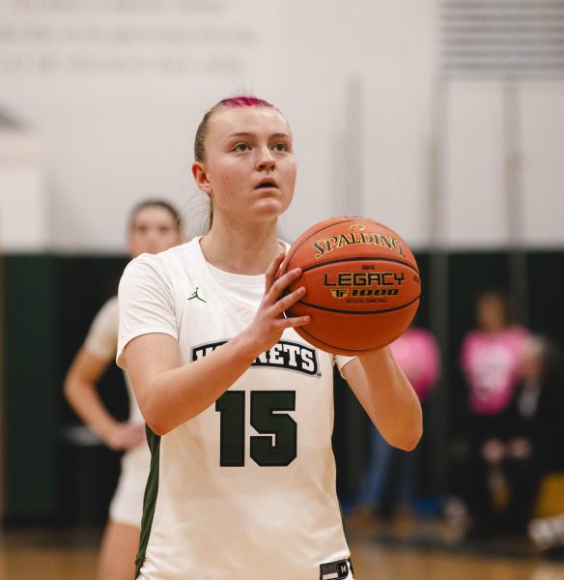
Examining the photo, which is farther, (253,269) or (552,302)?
(552,302)

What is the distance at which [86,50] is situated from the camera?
65.1 feet

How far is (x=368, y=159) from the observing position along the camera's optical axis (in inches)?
789

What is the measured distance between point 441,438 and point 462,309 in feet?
4.42

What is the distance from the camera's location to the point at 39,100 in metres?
19.7

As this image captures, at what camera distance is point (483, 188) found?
65.8 ft

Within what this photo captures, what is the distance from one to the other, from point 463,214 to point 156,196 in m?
3.00

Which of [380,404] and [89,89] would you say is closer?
[380,404]

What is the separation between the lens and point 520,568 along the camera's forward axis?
1383 cm

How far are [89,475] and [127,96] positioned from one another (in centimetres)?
381

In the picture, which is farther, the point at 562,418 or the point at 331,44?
the point at 331,44

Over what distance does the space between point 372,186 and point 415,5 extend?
1.82 m

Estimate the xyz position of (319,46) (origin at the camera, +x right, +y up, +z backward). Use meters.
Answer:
(0.36, 2.37, -19.96)

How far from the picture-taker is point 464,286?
19.9 m

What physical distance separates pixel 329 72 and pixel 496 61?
164cm

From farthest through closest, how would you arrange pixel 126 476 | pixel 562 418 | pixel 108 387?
pixel 108 387 → pixel 562 418 → pixel 126 476

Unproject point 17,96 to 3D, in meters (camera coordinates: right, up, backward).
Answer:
(-2.54, 1.86, -19.65)

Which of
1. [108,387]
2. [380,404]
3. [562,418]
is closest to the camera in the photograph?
[380,404]

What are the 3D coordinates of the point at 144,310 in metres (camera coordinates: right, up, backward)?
(-0.33, -0.05, -4.84)

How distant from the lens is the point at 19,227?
18.0 metres

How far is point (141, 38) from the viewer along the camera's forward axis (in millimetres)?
19836

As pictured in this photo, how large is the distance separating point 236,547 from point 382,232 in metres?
0.81

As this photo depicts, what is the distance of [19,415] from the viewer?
17.9 metres
